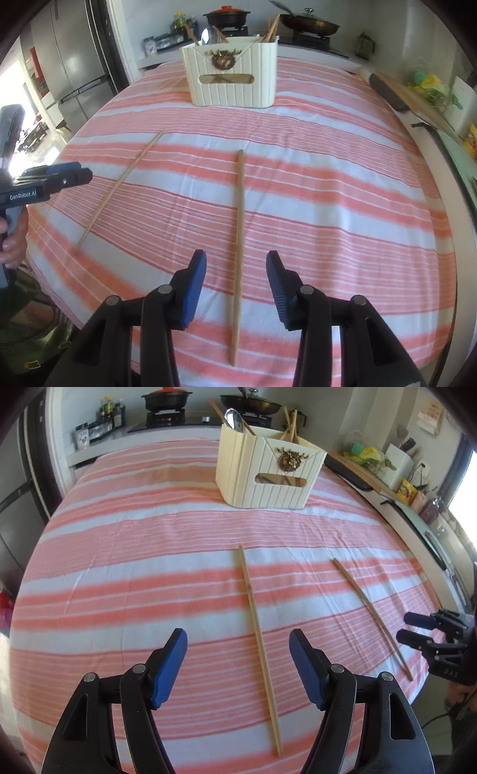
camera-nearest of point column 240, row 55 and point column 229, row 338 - Point column 229, row 338
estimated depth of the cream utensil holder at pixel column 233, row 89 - 269 millimeters
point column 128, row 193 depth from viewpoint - 209 millimeters
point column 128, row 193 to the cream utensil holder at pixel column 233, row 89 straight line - 237 millimeters
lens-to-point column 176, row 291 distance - 76 millimeters
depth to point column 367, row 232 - 161 millimeters
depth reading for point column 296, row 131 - 252 millimeters
